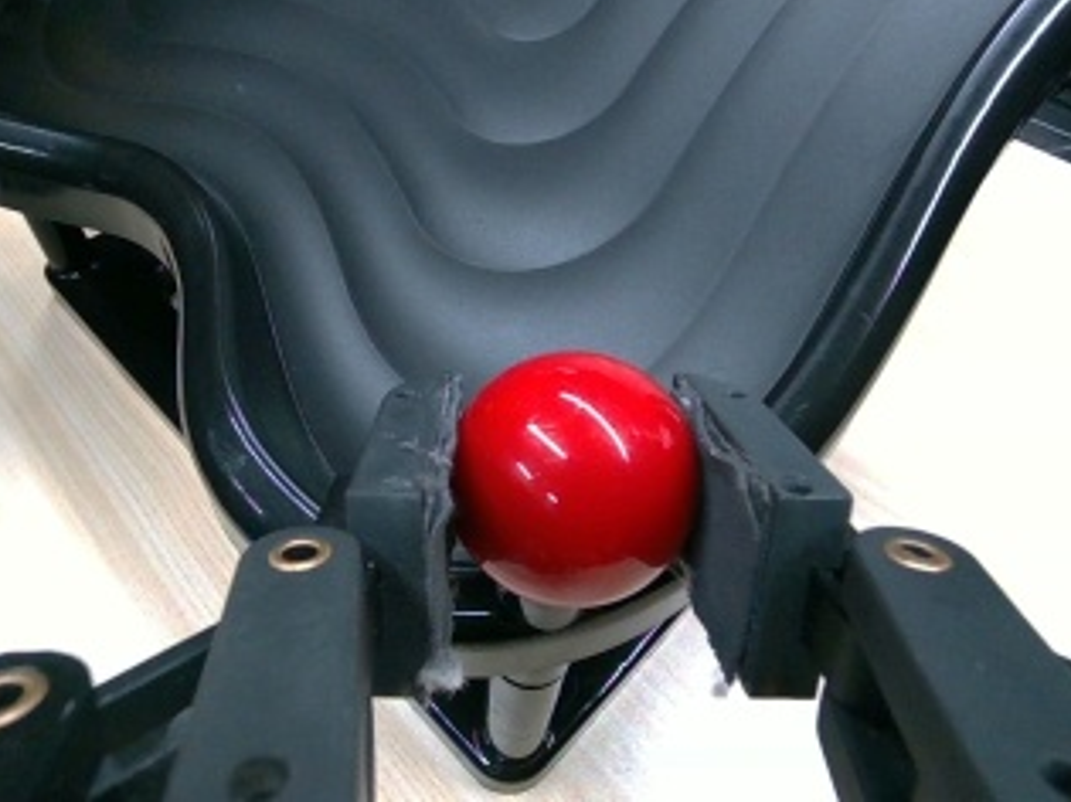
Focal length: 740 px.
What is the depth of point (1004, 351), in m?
0.303
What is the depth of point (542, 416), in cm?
8.9
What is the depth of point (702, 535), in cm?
9.0
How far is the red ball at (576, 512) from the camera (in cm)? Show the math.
Real span: about 3.1 cm
Endpoints: (576, 355), (576, 606)
Span in the image = 606 - 355 = 251 px
Depth = focal length * real span / span in the image = 740 * 3.1 / 251 = 9.1 cm
